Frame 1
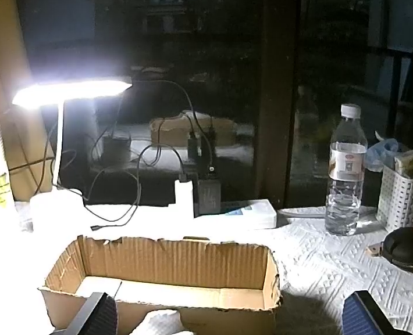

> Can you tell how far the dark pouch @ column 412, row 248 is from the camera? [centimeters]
46.5
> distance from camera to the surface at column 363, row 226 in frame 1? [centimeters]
61.5
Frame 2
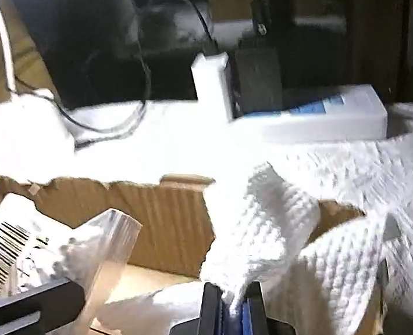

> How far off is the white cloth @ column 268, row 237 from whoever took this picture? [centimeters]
12.8
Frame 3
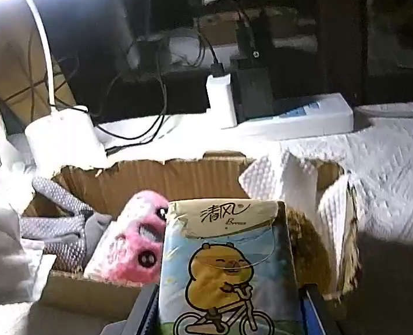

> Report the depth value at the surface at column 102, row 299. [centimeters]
22.1
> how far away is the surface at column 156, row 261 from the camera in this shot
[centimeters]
23.0
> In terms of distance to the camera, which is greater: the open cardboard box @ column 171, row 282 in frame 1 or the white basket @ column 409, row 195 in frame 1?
white basket
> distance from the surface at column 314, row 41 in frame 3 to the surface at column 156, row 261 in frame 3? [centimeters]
40.7
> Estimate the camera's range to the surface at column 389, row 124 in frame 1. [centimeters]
69.9
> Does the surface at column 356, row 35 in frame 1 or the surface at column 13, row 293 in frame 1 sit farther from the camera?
surface at column 356, row 35 in frame 1
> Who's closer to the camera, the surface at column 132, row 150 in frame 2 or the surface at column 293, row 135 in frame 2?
surface at column 293, row 135 in frame 2
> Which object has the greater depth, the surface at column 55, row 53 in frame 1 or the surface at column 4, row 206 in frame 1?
surface at column 55, row 53 in frame 1
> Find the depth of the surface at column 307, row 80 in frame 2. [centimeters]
41.2
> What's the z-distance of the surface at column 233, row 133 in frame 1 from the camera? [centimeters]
72.0
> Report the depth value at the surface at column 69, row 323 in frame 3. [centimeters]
25.7
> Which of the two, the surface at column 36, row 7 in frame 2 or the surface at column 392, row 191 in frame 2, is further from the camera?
surface at column 36, row 7 in frame 2
